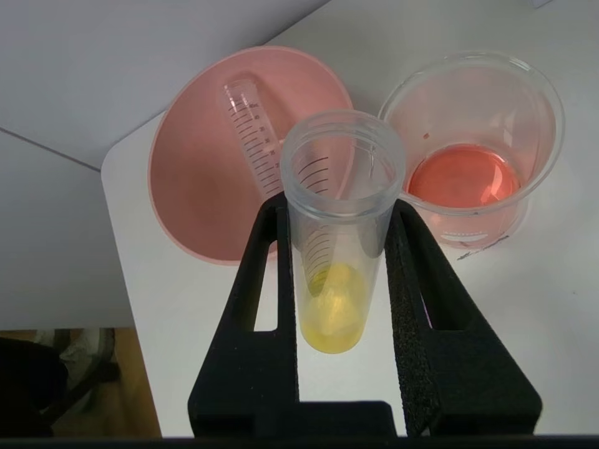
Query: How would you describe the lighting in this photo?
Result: Soft and a little dim
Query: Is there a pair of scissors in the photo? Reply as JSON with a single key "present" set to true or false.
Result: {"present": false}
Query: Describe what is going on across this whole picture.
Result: A black gripper holds a clear tube with some yellow liquid in the bottom above a white surface. Behind it are a pink bowl with a clear marked tube resting inside and a clear plastic cup holding a red liquid. A pale wall or panel fills the upper left, and a brownish area shows in the lower left corner.
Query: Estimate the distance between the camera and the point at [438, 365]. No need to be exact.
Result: 7 cm
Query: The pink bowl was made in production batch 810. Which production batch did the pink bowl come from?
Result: Batch 810
